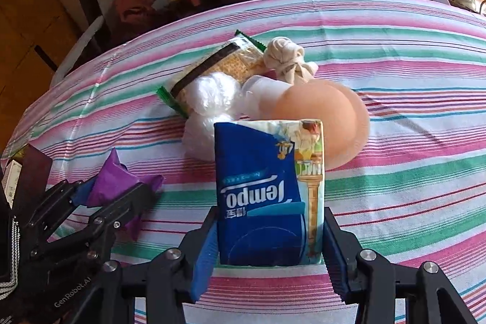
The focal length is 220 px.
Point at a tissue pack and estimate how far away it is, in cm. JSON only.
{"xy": [268, 163], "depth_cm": 10.2}
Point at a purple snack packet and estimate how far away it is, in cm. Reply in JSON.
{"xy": [113, 178], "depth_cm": 14.0}
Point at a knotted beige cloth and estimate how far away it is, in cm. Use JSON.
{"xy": [282, 56], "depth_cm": 17.5}
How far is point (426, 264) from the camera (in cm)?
6.4
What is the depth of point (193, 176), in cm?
16.9
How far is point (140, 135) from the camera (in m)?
0.199
